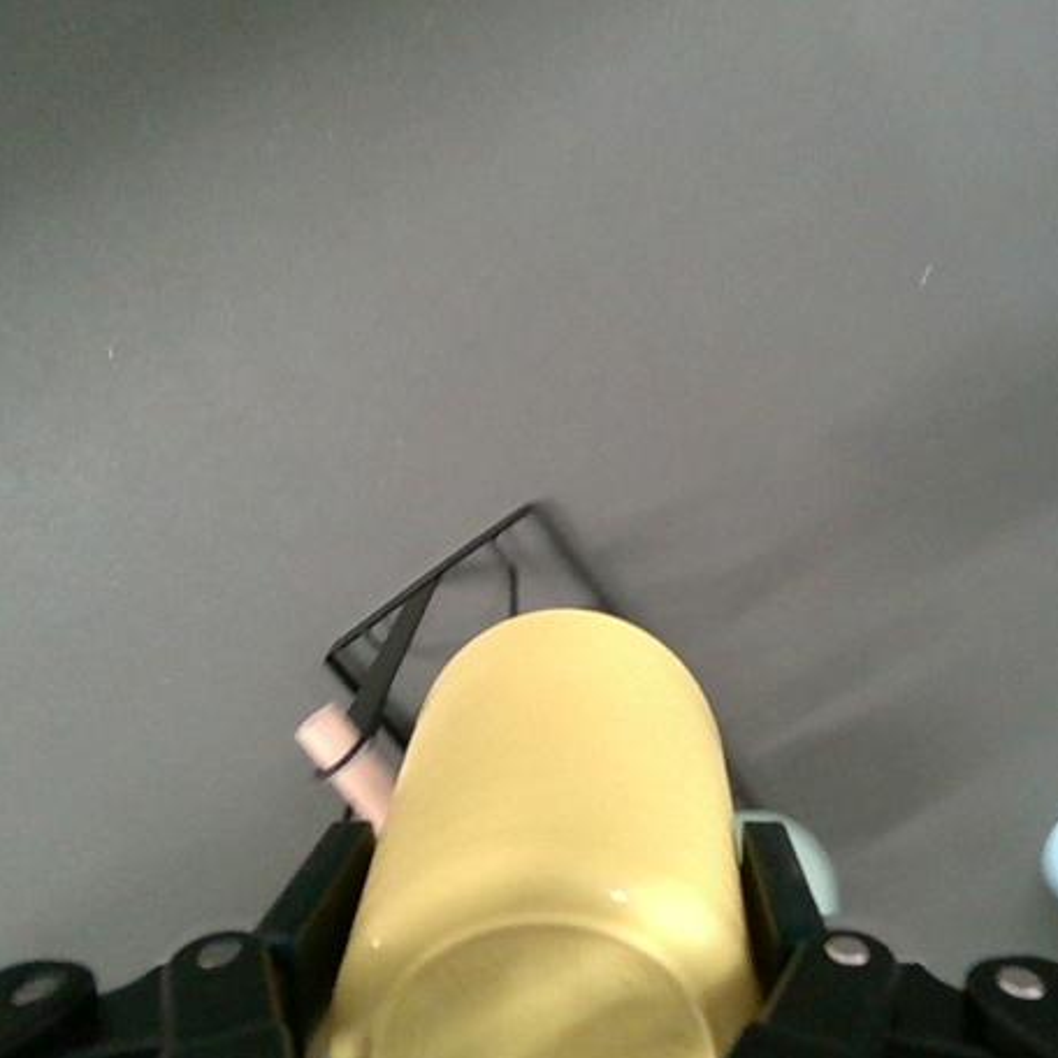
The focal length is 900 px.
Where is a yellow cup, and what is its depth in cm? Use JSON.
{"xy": [548, 959], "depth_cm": 11.4}
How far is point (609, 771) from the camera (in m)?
0.139
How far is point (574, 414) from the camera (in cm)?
41.8
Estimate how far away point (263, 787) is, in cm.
46.8
